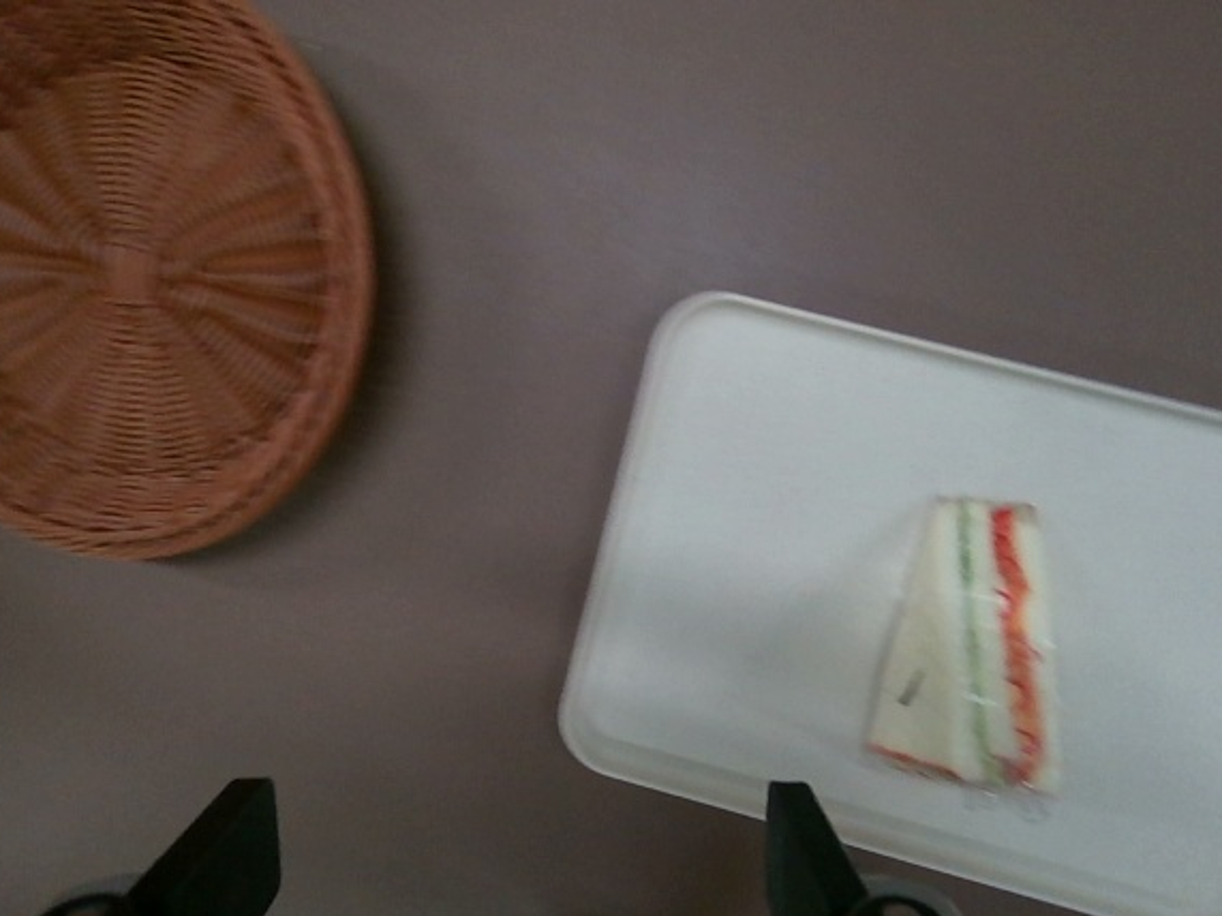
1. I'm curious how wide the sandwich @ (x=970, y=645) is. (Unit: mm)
I'd estimate 78 millimetres.
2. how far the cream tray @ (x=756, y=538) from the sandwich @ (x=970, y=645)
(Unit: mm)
Close to 121 millimetres.
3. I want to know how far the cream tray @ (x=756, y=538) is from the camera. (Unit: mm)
436 millimetres from the camera.
